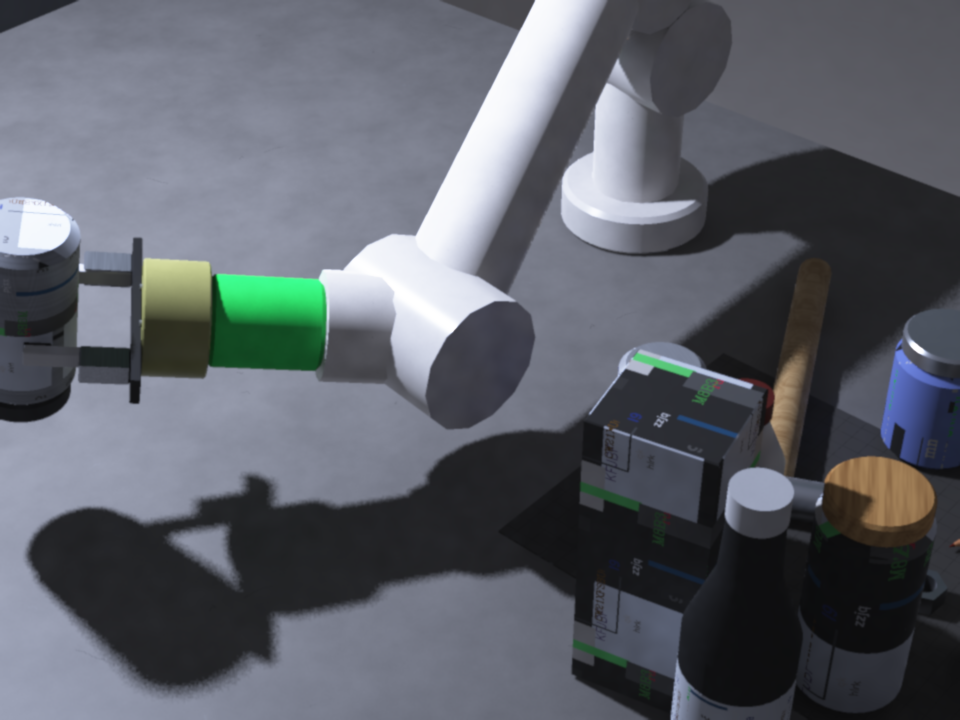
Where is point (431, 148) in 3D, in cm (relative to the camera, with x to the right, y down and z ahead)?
(-4.3, -18.7, 147.0)

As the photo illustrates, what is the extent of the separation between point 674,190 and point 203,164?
412 mm

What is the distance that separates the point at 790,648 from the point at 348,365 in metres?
0.346

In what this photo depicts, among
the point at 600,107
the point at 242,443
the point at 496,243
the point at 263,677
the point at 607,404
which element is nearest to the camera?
the point at 607,404

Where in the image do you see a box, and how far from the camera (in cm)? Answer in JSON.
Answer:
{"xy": [654, 515], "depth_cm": 87.5}

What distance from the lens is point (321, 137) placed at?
1486 mm

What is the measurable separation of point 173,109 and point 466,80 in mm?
274

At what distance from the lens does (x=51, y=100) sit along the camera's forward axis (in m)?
1.540

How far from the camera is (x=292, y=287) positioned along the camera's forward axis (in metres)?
1.022

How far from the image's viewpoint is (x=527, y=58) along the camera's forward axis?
112.5 centimetres

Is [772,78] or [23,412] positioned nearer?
[23,412]

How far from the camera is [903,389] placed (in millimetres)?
1100

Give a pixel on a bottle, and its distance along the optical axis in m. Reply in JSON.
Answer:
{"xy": [743, 614], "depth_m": 0.791}

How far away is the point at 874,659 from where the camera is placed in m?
0.923

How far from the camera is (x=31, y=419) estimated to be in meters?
1.023

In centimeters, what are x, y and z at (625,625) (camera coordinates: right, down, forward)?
(8.2, 14.9, 93.4)

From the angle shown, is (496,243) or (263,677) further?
(496,243)

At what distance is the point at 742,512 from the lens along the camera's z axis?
76.1 cm

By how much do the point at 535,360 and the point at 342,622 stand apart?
0.291m
